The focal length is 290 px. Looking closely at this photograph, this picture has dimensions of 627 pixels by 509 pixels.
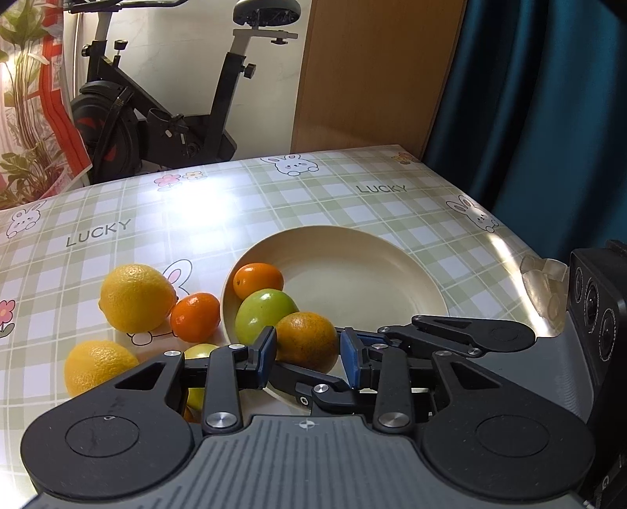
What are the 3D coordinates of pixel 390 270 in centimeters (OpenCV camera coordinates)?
(8.5, 0.6, 29.2)

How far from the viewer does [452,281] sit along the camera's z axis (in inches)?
12.28

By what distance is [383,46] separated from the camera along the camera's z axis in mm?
468

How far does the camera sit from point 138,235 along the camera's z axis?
302 millimetres

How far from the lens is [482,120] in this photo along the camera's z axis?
1.564 feet

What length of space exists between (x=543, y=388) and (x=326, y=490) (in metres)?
0.113

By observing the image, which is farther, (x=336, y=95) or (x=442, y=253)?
(x=336, y=95)

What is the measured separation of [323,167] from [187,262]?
287 mm

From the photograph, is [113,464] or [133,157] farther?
[133,157]

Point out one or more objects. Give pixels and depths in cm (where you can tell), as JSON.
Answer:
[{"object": "mandarin", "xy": [194, 317], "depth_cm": 20.6}, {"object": "dark blue curtain", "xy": [549, 117]}, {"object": "exercise bike", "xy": [176, 117], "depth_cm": 74.8}, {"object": "wooden panel", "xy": [372, 70], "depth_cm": 51.2}, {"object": "clear corner guard", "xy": [544, 282]}, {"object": "cream plate", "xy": [372, 266], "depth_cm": 29.7}]

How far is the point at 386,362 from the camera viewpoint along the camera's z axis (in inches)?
3.60

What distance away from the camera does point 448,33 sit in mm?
419

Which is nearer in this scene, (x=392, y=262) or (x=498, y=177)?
(x=392, y=262)

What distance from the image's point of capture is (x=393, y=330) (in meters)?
0.170

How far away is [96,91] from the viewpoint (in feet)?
2.457

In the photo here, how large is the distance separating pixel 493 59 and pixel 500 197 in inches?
11.87

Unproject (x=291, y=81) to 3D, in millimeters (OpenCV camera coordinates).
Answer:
(-68, -808, 1115)

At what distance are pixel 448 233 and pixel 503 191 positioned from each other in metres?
0.219
